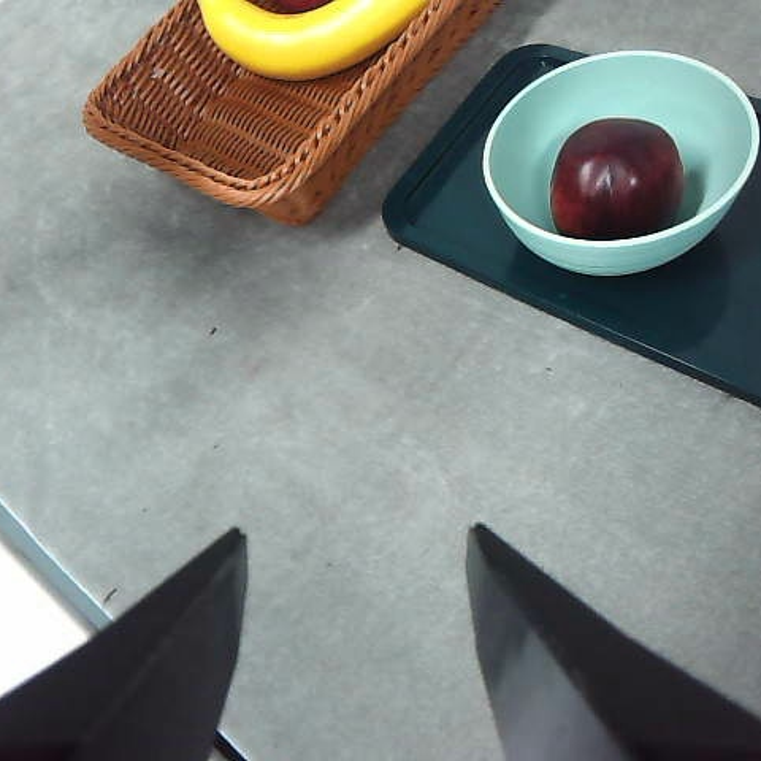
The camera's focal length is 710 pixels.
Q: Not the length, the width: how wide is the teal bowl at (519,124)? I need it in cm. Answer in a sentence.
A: The teal bowl at (519,124) measures 12.0 cm across.
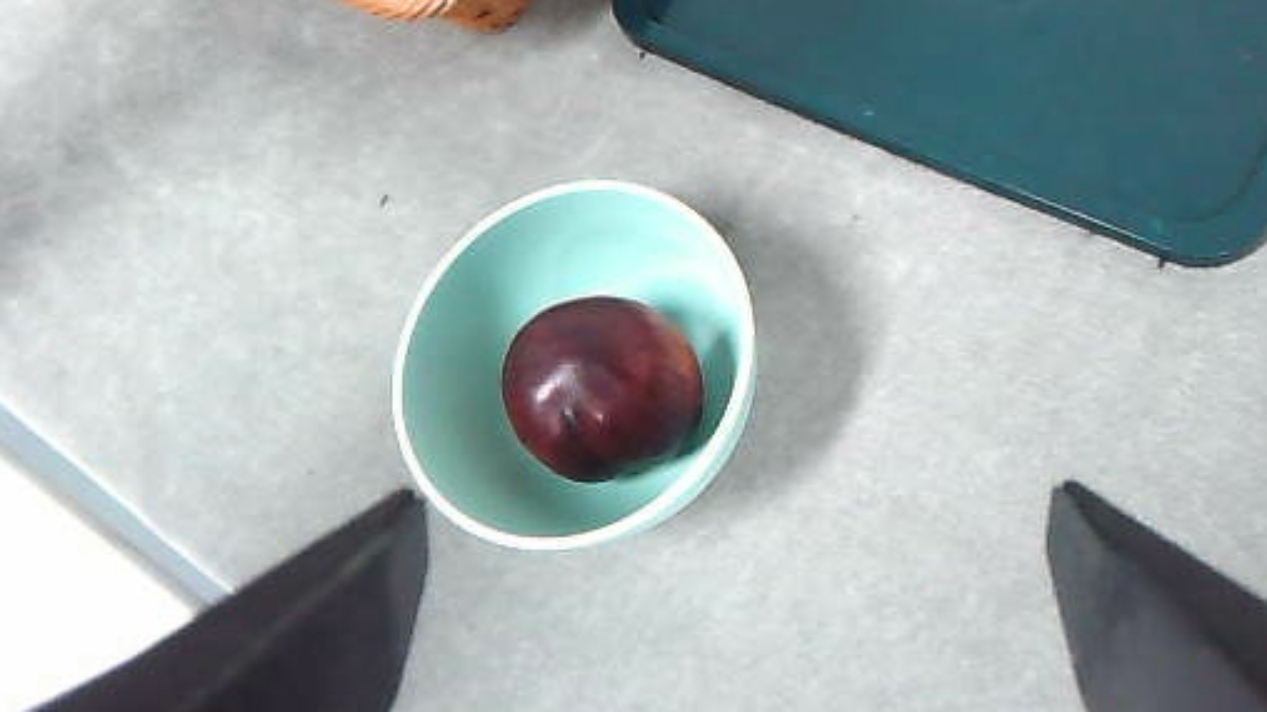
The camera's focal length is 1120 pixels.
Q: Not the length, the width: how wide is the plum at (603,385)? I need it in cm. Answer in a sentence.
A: The plum at (603,385) measures 6.2 cm across.
